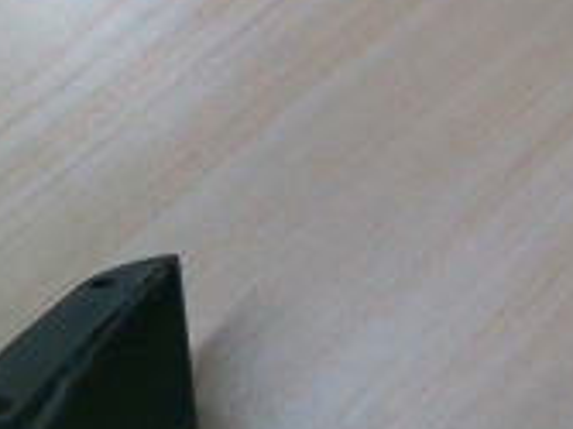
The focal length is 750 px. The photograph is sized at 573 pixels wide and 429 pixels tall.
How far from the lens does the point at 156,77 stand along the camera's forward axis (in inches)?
5.57

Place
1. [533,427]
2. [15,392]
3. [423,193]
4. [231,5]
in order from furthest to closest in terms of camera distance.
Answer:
[231,5], [423,193], [533,427], [15,392]

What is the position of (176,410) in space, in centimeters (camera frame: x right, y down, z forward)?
(-1.3, 2.3, 9.0)

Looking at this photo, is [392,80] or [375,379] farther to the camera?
[392,80]

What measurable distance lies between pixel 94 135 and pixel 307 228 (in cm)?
4.3

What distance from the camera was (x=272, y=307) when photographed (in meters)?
0.11

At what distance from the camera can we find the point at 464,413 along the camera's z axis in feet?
0.33

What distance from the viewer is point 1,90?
14.5 cm

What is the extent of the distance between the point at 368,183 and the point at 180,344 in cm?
4.6

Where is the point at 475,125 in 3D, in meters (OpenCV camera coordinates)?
(0.033, -0.015, 0.126)

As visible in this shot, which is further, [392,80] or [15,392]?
[392,80]

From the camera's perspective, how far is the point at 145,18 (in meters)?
0.15

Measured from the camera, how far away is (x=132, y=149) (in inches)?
5.27

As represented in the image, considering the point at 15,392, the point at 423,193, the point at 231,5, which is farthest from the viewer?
the point at 231,5

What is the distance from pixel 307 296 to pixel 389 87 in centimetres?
4.3

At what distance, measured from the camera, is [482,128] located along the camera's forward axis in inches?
4.92

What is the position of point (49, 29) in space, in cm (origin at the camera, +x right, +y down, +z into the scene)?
(-4.4, -3.5, 15.2)

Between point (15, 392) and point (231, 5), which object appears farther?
point (231, 5)

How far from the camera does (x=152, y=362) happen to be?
0.275 ft

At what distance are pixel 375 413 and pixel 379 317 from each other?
1.5cm

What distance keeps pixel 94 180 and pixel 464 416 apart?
73 millimetres

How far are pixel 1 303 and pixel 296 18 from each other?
7.2 centimetres

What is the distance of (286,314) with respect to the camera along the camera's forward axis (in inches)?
4.45
